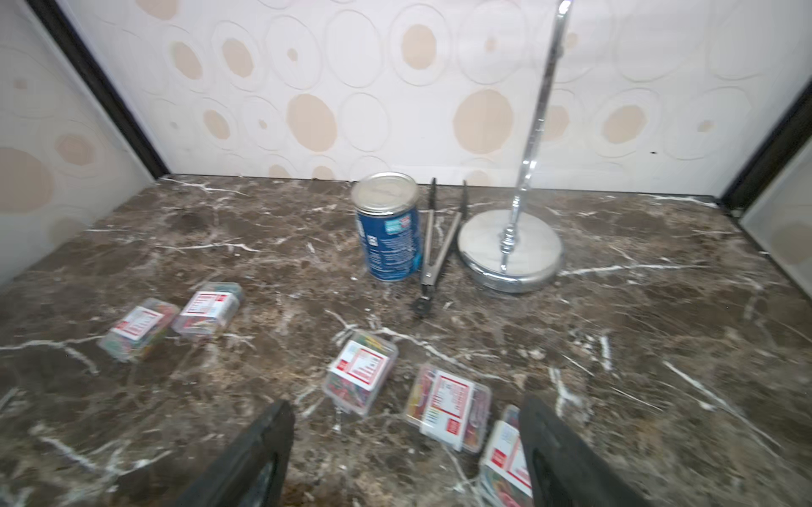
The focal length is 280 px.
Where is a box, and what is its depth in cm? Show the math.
Location: (449, 402)
Endpoints: (410, 393), (486, 424)
Size in pixels = sqrt((486 - 410)^2 + (424 - 393)^2) = 82 px
Actual size: about 7.0 cm
Depth = focal length * actual size / size in pixels = 280 * 7.0 / 82 = 23.9 cm
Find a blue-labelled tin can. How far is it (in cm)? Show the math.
Location: (385, 194)
Endpoints: (357, 228), (418, 225)
Size in pixels = sqrt((418 - 357)^2 + (228 - 225)^2) = 61 px
Actual size: about 7.5 cm
Depth = focal length * actual size / size in pixels = 280 * 7.5 / 61 = 34.4 cm
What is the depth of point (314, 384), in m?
0.303
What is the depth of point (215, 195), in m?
0.594
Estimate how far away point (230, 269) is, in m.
0.436
